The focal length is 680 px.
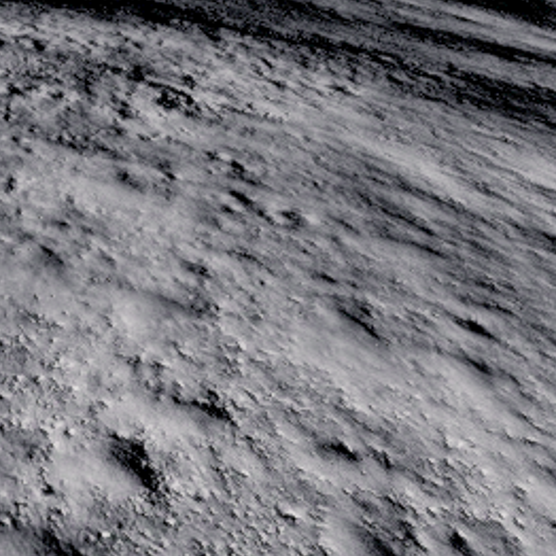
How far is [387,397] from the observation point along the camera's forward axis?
778 cm

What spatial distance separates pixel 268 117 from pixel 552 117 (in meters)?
16.4

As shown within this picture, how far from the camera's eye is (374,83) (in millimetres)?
31802

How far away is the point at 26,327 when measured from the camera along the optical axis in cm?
753

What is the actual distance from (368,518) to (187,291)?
419cm

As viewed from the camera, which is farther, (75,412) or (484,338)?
(484,338)

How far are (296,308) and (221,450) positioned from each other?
3.29m

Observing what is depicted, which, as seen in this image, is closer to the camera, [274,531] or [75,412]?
[274,531]

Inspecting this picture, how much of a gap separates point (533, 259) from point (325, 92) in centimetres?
1627

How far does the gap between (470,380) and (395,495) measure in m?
2.69

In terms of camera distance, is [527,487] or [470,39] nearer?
[527,487]

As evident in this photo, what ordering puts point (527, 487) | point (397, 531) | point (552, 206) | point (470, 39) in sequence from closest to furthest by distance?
1. point (397, 531)
2. point (527, 487)
3. point (552, 206)
4. point (470, 39)

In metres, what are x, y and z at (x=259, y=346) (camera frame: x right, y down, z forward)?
(-0.21, 0.80, 8.21)

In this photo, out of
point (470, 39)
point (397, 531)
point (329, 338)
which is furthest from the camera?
point (470, 39)

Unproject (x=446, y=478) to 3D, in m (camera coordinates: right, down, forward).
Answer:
(1.63, 1.91, 6.69)

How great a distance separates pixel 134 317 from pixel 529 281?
296 inches

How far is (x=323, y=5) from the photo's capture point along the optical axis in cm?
5792

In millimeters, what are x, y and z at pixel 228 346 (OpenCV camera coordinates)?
(-580, 782, 8064)

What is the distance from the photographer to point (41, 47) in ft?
85.8

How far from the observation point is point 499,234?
1463 centimetres

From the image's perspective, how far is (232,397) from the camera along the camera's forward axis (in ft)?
23.5

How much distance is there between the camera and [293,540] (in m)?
5.58

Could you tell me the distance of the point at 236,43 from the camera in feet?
119
